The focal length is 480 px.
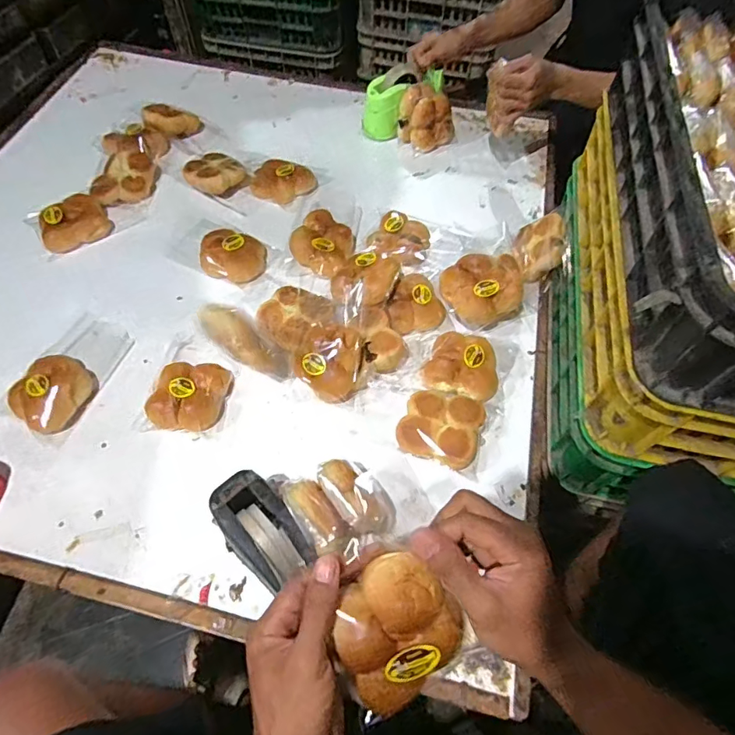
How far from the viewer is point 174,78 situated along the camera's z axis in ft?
3.817

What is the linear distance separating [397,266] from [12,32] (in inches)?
38.56

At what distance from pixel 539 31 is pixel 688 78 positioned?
51.46 inches

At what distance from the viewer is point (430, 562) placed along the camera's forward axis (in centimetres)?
33.9

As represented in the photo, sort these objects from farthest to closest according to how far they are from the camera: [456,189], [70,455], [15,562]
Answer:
[456,189], [70,455], [15,562]

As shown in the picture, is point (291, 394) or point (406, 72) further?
point (406, 72)

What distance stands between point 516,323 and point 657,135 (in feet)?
1.108

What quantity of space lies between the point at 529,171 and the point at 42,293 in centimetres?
97.4

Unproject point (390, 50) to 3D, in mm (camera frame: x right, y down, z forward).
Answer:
(66, -907, 1381)

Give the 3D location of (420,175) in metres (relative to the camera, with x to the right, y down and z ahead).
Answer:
(0.112, -0.408, 1.027)

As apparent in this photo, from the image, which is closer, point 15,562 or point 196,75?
point 15,562

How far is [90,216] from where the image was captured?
89.0 centimetres

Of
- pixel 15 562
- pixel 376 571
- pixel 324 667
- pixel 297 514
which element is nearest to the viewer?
pixel 324 667

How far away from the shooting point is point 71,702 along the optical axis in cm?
41.6

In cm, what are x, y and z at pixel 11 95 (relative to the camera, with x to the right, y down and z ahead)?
(-76.1, -58.1, 103.2)

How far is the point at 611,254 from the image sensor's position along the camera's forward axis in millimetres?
602

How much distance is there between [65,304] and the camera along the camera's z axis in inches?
32.73

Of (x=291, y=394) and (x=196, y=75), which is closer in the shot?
(x=291, y=394)

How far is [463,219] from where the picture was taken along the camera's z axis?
951 millimetres

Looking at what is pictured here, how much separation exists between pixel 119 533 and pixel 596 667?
1.899 feet

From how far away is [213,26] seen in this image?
1302 mm

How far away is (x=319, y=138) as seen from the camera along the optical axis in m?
1.080

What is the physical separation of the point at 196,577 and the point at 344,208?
0.692 m
